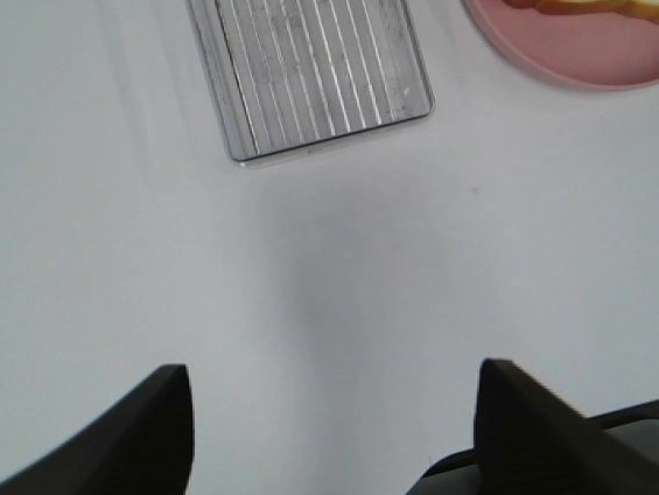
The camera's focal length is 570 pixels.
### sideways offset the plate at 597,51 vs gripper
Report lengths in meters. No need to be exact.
Approximately 0.19 meters right.

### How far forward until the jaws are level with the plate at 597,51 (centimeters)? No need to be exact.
Approximately 33 centimeters.

